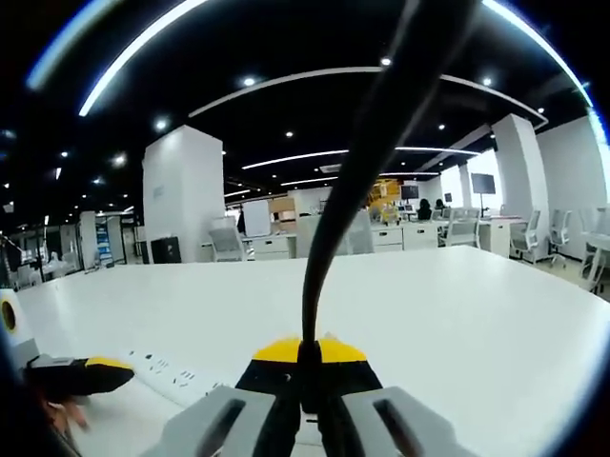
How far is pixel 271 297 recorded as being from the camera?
1.203 ft

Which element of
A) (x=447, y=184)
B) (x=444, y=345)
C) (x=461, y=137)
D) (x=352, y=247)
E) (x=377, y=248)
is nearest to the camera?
(x=444, y=345)

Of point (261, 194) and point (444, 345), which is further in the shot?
point (261, 194)

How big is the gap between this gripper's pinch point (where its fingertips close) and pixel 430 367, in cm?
11.6

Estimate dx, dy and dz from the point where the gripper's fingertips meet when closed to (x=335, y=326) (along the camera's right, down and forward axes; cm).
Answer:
(2.5, 5.3, 11.4)

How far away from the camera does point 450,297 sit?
10.00 inches

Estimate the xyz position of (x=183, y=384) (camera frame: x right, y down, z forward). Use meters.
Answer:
(-0.119, 0.136, 0.128)

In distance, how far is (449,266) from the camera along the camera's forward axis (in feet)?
1.346

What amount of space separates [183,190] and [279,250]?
5.211 feet

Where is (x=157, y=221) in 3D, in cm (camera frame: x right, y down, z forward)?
(-223.9, -30.9, 237.9)

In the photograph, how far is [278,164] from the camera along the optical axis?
17.059 ft

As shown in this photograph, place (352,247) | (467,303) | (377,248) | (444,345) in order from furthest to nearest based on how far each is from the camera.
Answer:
(377,248) → (352,247) → (467,303) → (444,345)

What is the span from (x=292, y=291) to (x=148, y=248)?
3.289 metres

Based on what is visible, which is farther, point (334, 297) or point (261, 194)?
point (261, 194)

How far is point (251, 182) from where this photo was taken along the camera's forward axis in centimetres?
519.5

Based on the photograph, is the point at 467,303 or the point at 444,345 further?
the point at 467,303

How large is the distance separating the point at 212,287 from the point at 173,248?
2.278 metres

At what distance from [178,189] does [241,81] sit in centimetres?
177.1

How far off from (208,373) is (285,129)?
4.359m

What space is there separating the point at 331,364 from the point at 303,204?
17.198ft

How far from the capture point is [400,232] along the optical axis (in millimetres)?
1877

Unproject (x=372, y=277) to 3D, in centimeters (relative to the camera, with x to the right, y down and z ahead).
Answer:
(14.2, 7.9, 42.6)

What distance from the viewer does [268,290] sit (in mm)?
405

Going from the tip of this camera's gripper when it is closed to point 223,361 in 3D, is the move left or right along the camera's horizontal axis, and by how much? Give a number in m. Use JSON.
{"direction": "left", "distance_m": 0.102}

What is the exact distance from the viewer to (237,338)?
22.4 cm

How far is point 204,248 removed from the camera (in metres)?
2.658

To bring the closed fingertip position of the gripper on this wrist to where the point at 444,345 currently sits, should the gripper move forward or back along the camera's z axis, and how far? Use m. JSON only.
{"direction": "forward", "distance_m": 0.027}
